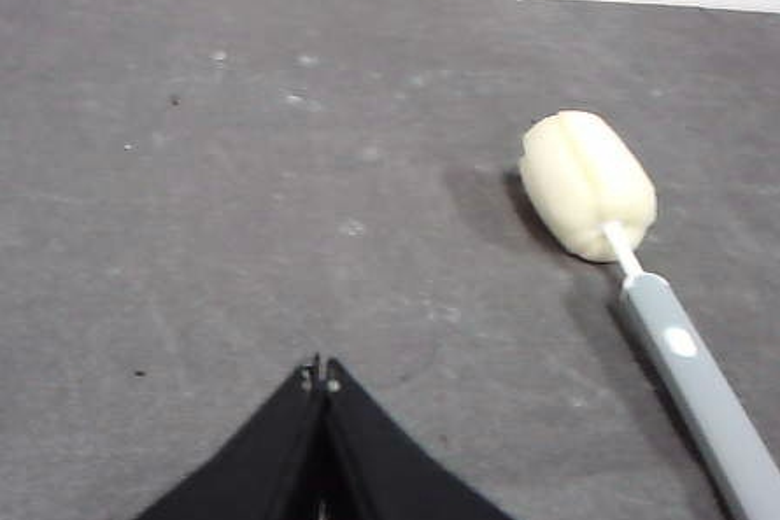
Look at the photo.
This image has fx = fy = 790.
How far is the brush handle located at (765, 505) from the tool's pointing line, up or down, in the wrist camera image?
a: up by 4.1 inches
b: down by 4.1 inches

b

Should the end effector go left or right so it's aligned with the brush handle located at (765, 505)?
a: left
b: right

b

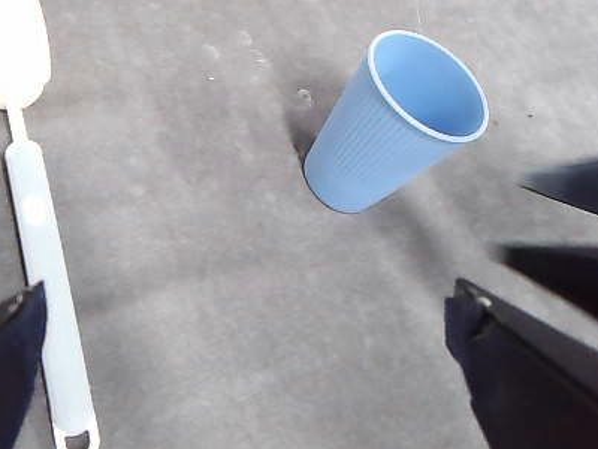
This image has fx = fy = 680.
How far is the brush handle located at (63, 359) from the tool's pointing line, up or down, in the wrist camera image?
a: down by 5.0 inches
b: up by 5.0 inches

a

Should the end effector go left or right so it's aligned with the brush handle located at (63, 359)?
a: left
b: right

a

